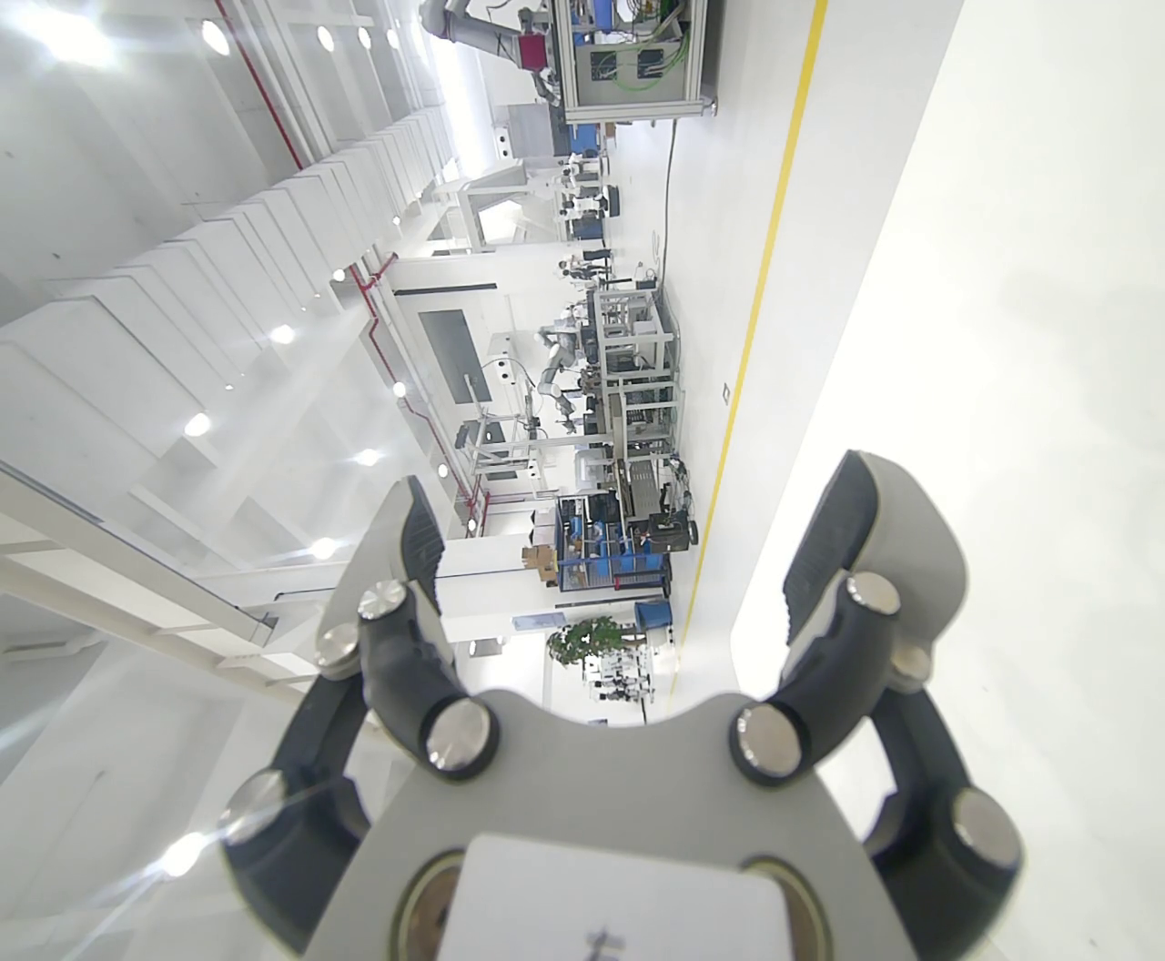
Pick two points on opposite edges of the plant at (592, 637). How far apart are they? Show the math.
Physical size ~ 112.8 cm
Edge pixels: (548, 652), (620, 628)
Size in the image = sqrt((620 - 548)**2 + (652 - 628)**2) = 76 px
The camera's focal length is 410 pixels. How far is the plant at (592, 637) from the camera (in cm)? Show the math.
Distance from the camera = focal length * physical size / size in the image = 410 * 112.8 / 76 = 608.5 cm
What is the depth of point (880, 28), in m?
1.198
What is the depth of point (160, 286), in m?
3.281
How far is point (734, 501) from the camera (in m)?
2.835
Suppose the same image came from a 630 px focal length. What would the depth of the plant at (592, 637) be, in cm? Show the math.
Distance from the camera = focal length * physical size / size in the image = 630 * 112.8 / 76 = 935.1 cm
